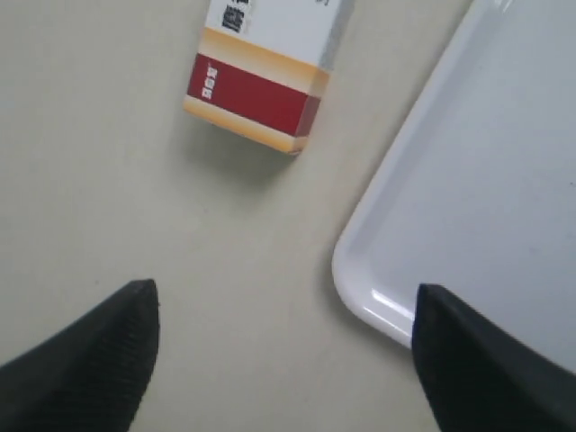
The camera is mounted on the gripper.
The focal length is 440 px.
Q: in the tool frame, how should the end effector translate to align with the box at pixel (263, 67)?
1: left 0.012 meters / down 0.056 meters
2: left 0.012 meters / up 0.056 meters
2
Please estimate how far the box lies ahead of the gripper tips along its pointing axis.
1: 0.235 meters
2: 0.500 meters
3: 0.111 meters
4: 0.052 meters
3
